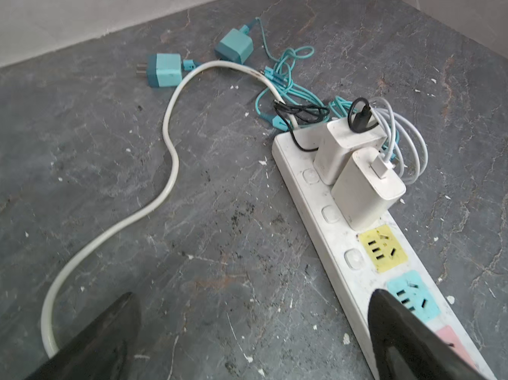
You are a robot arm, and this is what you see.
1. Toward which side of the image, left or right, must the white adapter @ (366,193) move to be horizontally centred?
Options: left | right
left
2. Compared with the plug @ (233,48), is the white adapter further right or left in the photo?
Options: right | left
right
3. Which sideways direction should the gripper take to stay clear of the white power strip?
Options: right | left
left
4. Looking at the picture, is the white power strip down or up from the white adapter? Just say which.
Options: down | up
down
